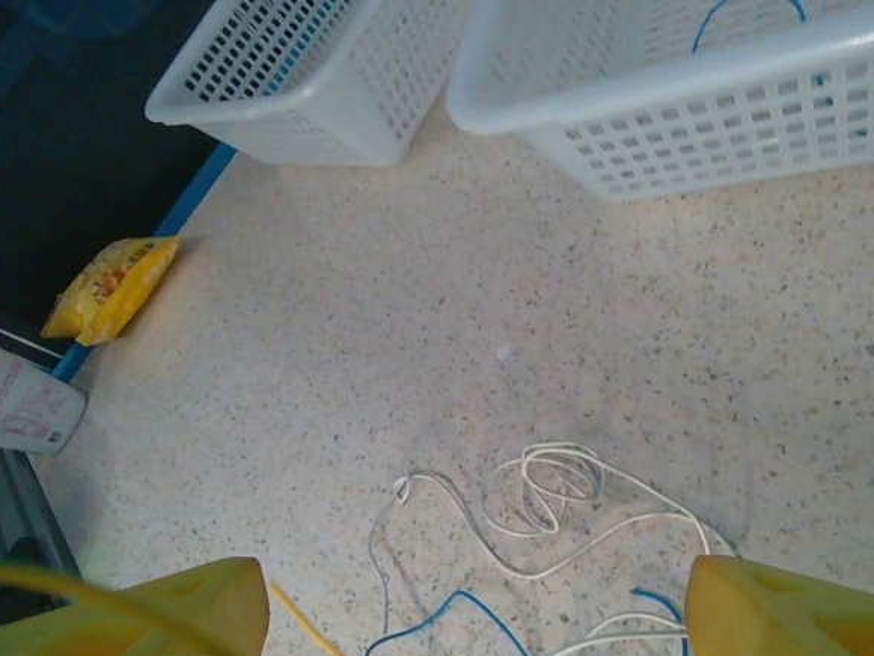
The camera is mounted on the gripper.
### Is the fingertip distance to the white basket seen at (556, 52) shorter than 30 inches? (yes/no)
yes

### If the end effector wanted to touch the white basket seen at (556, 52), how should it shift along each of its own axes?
right by 1.8 inches, then up by 3.4 inches, then forward by 11.4 inches

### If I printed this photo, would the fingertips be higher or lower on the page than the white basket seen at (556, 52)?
lower

